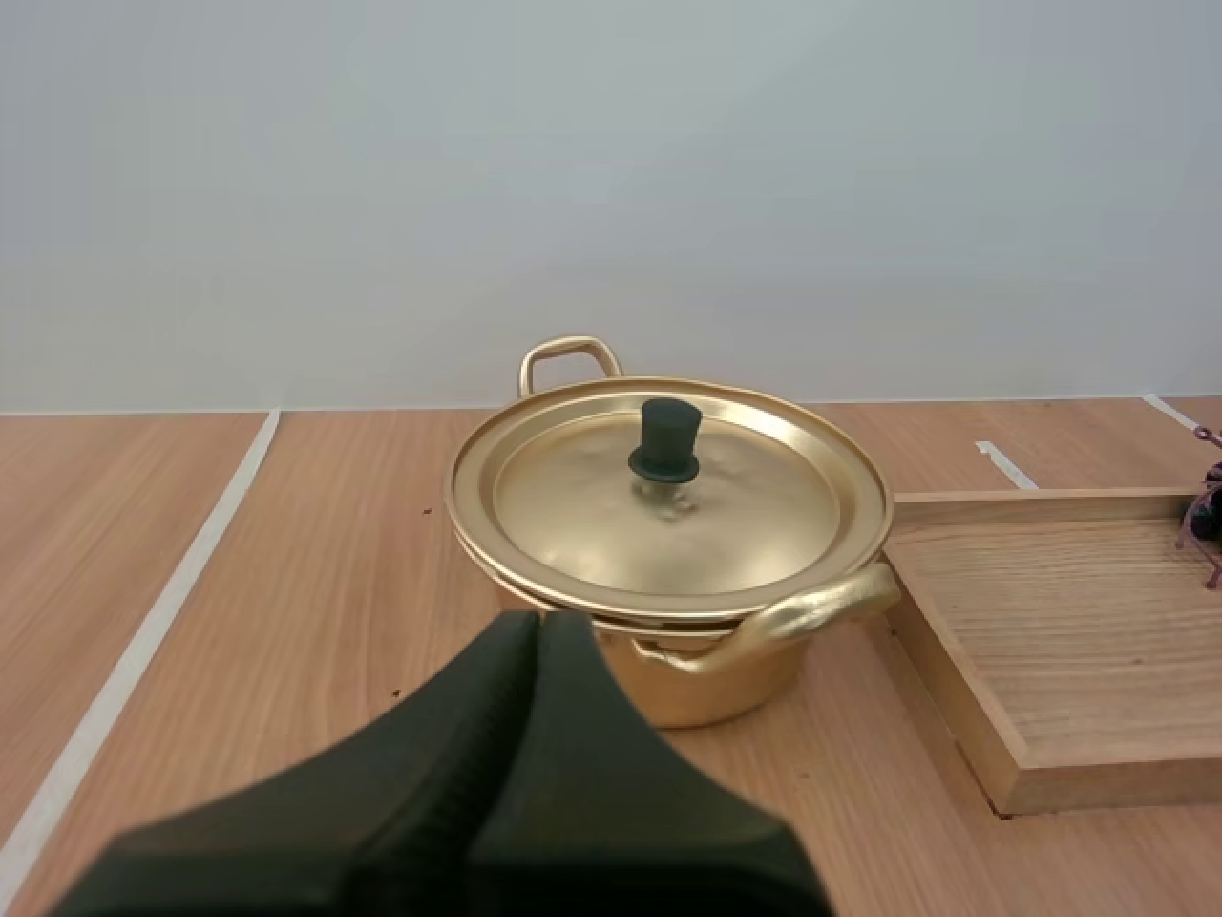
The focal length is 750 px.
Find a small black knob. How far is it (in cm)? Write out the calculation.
Position in the image: (665, 442)
Endpoints: (662, 482), (668, 398)
Size in the image = sqrt((668 - 662)^2 + (482 - 398)^2) = 84 px
Physical size ≈ 3.2 cm
Depth = focal length * physical size / size in the image = 750 * 3.2 / 84 = 28.6 cm
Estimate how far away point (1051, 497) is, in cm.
38.0
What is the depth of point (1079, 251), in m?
0.478
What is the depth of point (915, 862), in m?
0.235
